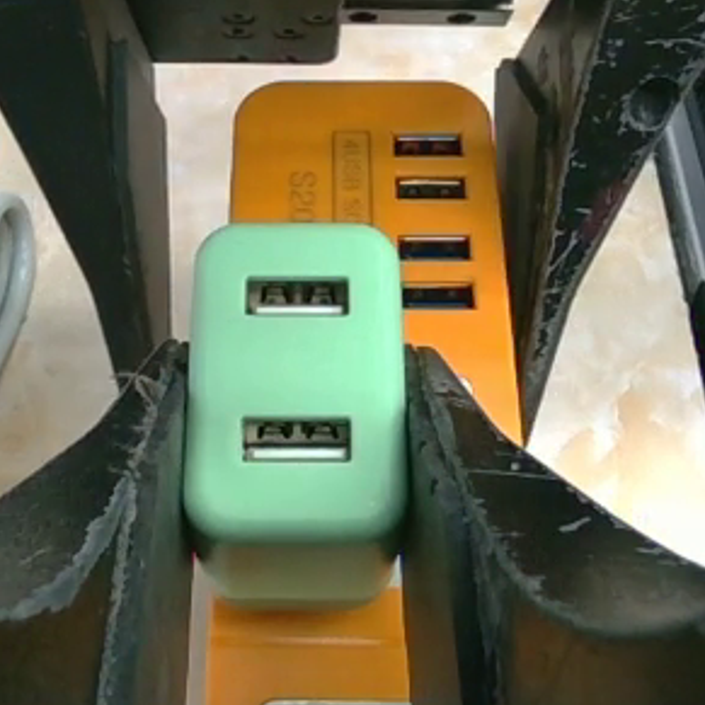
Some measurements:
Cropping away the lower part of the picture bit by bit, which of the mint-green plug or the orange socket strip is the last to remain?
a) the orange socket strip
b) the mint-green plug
a) the orange socket strip

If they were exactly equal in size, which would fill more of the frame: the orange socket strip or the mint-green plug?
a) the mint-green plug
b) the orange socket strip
a) the mint-green plug

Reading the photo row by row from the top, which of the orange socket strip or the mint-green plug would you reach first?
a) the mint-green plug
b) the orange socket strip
b) the orange socket strip

